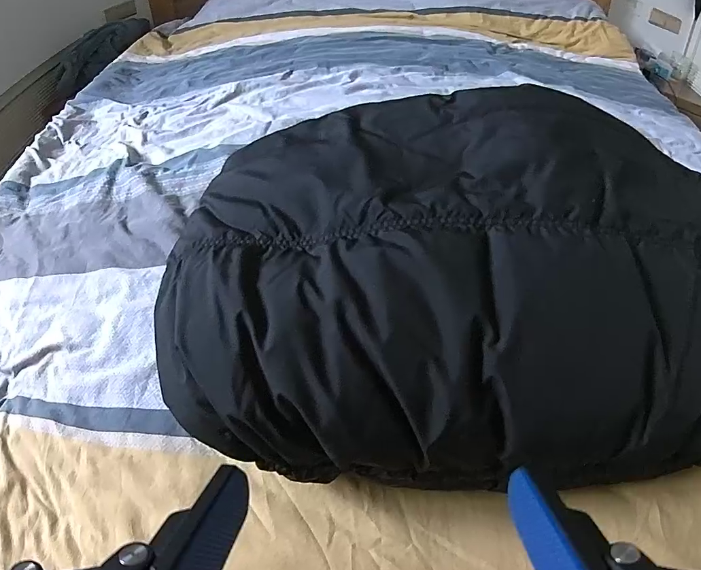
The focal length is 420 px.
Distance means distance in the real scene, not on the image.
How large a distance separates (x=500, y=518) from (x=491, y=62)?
93.9 centimetres

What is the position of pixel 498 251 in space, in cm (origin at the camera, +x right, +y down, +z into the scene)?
(8.8, -2.2, 24.3)

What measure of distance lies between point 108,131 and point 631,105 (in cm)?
115.9

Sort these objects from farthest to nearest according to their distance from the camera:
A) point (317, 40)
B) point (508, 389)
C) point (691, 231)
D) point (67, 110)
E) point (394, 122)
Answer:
point (317, 40)
point (67, 110)
point (394, 122)
point (691, 231)
point (508, 389)

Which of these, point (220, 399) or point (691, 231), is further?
point (691, 231)

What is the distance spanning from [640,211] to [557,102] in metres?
0.128

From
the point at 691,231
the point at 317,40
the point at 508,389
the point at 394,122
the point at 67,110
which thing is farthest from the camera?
the point at 317,40

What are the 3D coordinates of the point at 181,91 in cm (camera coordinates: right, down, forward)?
(-38.8, -45.6, 84.2)

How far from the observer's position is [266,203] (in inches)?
12.25

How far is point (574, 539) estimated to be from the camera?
0.224 ft

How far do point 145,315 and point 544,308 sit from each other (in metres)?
0.376

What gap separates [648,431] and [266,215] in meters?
0.300

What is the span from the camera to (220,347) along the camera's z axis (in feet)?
0.746

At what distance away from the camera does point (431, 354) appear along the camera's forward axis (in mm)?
216

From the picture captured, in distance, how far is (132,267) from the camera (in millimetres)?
459

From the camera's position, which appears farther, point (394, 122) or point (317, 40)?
point (317, 40)

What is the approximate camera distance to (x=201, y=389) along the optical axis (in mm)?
227

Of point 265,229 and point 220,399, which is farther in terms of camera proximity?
point 265,229

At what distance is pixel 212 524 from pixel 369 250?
0.192 m

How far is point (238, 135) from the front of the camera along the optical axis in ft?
2.126

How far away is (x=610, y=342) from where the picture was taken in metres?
0.208

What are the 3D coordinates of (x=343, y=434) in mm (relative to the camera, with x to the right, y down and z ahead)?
(-5, 78, 212)

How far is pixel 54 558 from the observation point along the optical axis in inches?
9.50
